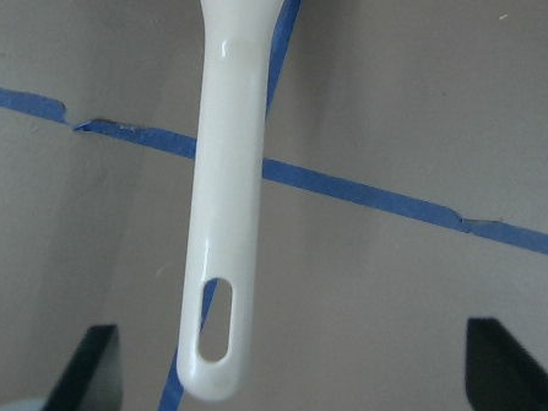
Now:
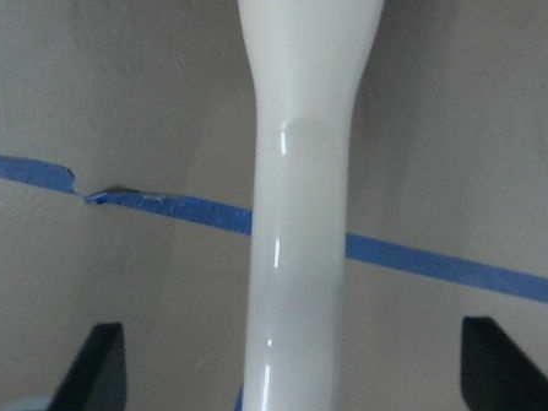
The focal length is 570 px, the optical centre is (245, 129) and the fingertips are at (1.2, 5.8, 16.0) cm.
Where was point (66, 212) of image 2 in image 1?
[58, 138]
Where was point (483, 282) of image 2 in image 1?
[385, 206]
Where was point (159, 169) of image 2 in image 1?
[134, 105]
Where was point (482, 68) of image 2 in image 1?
[382, 31]
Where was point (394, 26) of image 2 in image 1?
out of view
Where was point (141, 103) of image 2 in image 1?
[122, 51]
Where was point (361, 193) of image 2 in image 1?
[290, 129]
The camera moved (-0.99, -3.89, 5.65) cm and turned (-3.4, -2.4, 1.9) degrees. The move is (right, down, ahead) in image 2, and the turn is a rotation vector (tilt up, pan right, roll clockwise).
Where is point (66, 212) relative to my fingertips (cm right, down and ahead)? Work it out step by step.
Same point in image 1: (58, 138)
Lens distortion: small
Without the rotation = (58, 138) rotated by (3.4, 2.4, -1.9) degrees = (84, 110)
Disparity in y = 110 - 212 = -102 px
Pixels from centre = 110 - 129 = -19 px
Depth = (focal length * move down - pixels from centre * move ahead) / disparity = (570 * (-3.89) - (-19) * 5.65) / (-102) = (-2217.3 - (-107.35)) / (-102) = -2109.95 / (-102) = 20.7 cm
Right of the camera = (x - centre x) * depth / focal length = (66 - 245) * 20.7 / 570 = -6.5 cm
Down from the camera = (y - centre y) * depth / focal length = (212 - 129) * 20.7 / 570 = 3.0 cm
From the fingertips = (right, down, depth) - fingertips = (-6.5, 3.0, 20.7) - (1.2, 5.8, 16.0) = (-7.7, -2.8, 4.7) cm
Between the fingers? no
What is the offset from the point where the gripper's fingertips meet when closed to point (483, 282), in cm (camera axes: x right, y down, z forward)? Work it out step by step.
Same point in image 1: (385, 206)
Lens distortion: small
Without the rotation = (385, 206) rotated by (3.4, 2.4, -1.9) degrees = (412, 167)
Disparity in y = 167 - 282 = -115 px
Pixels from centre = 167 - 129 = 38 px
Depth = (focal length * move down - pixels from centre * move ahead) / disparity = (570 * (-3.89) - 38 * 5.65) / (-115) = (-2217.3 - 214.7) / (-115) = -2432 / (-115) = 21.1 cm
Right of the camera = (x - centre x) * depth / focal length = (483 - 245) * 21.1 / 570 = 8.8 cm
Down from the camera = (y - centre y) * depth / focal length = (282 - 129) * 21.1 / 570 = 5.7 cm
From the fingertips = (right, down, depth) - fingertips = (8.8, 5.7, 21.1) - (1.2, 5.8, 16.0) = (7.6, -0.1, 5.1) cm
Between the fingers? no
